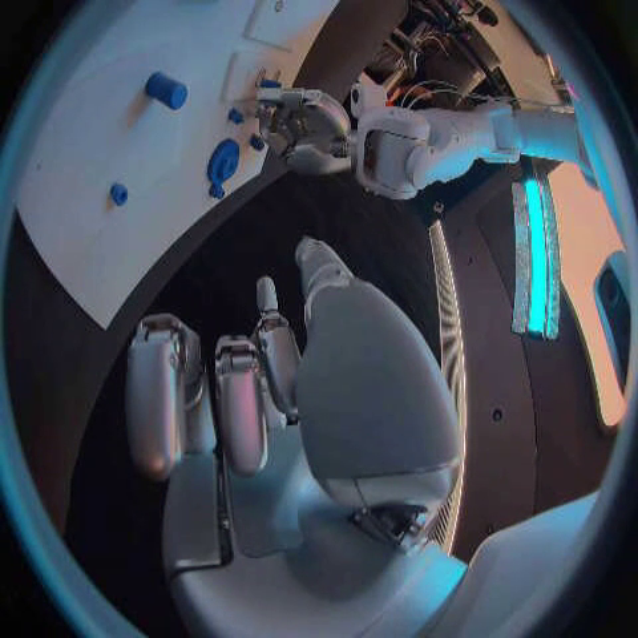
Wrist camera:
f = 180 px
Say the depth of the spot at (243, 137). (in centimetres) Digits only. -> 22.1
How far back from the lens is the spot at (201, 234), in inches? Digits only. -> 12.3
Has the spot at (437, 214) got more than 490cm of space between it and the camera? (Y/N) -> N
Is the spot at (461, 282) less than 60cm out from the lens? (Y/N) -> N
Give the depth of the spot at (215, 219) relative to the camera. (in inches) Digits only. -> 13.3
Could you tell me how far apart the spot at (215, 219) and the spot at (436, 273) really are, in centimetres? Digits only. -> 227.3
